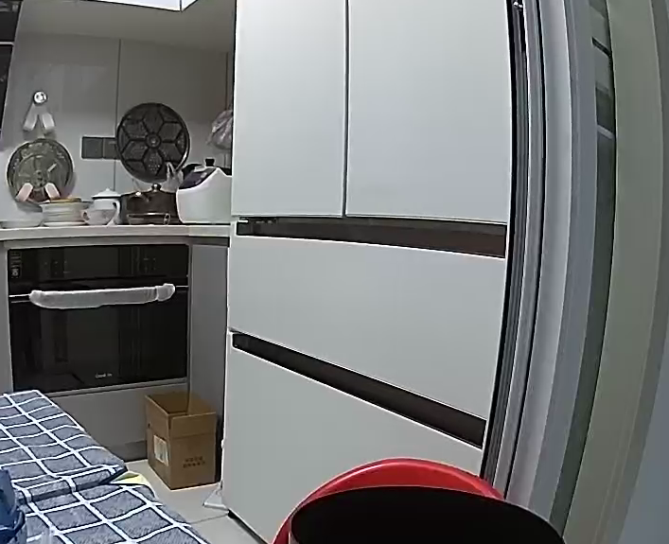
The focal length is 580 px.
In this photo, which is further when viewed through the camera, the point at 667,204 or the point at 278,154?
the point at 278,154

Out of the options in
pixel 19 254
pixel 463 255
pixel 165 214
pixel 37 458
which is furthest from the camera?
pixel 165 214

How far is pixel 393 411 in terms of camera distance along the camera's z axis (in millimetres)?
971

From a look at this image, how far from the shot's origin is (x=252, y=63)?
1341 mm

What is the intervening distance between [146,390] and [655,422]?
60.23 inches

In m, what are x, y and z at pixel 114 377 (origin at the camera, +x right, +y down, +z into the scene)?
(-0.692, 0.323, 1.720)

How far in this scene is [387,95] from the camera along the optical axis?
97.7 centimetres

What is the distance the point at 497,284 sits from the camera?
806 mm

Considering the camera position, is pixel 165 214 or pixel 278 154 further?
pixel 165 214

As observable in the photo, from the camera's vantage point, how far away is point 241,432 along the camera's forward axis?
1.391 metres

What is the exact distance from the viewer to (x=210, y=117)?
2.449 metres

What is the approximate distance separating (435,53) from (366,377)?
22.40 inches

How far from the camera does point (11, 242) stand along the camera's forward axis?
1493mm

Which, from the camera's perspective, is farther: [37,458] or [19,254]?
[19,254]

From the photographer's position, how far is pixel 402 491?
49.9 centimetres

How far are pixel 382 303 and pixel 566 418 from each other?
424mm

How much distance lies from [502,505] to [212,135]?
7.088 ft

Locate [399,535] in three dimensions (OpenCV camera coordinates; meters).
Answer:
(0.066, 0.234, 0.489)

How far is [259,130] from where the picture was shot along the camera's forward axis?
1.316m

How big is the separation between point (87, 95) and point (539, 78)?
77.21 inches

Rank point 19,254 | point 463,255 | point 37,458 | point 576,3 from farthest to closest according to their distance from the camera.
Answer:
point 19,254 > point 463,255 > point 576,3 > point 37,458

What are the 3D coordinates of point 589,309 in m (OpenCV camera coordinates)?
(0.307, 0.031, 0.651)

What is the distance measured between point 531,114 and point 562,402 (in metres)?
0.322
